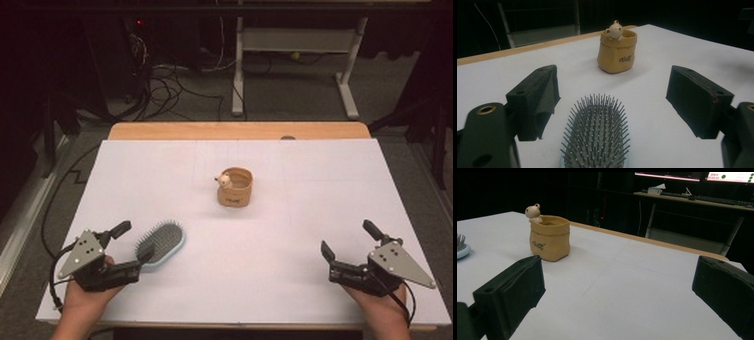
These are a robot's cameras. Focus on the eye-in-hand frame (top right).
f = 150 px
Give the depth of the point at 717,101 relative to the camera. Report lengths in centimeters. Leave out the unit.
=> 7.3
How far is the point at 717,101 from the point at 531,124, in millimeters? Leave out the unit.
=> 94
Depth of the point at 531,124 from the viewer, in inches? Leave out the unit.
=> 3.1
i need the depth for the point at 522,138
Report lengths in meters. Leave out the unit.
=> 0.081
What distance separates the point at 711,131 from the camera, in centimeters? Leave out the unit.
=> 8.0
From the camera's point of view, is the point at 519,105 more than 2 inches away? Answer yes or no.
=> Yes
